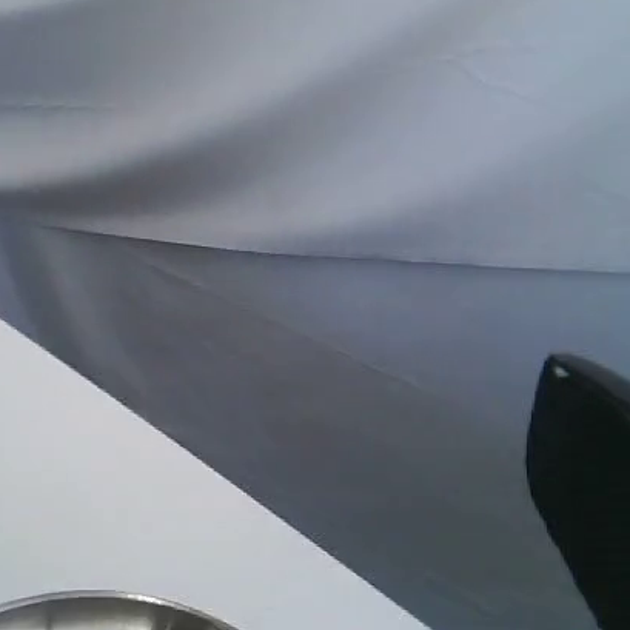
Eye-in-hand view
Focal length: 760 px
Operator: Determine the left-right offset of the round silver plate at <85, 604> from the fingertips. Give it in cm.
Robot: left 6.2 cm
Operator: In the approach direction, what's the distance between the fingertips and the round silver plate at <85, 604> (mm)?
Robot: approximately 188 mm
